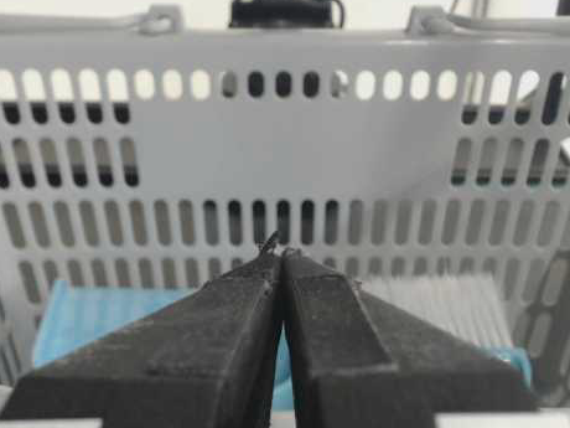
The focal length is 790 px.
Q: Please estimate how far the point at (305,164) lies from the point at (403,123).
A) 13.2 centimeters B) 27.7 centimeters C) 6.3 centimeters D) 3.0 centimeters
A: C) 6.3 centimeters
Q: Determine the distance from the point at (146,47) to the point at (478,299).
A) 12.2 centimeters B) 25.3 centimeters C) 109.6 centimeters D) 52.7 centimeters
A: B) 25.3 centimeters
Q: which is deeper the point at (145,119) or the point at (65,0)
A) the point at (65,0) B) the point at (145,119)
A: A) the point at (65,0)
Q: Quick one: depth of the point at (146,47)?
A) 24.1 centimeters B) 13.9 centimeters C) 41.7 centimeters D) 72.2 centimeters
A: C) 41.7 centimeters
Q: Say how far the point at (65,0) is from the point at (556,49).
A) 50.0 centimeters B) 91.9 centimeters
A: B) 91.9 centimeters
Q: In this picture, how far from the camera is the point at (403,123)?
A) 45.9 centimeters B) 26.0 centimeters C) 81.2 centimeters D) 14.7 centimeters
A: A) 45.9 centimeters
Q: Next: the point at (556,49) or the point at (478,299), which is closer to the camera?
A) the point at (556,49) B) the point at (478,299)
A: A) the point at (556,49)
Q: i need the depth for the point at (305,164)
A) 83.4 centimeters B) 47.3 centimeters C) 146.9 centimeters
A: B) 47.3 centimeters
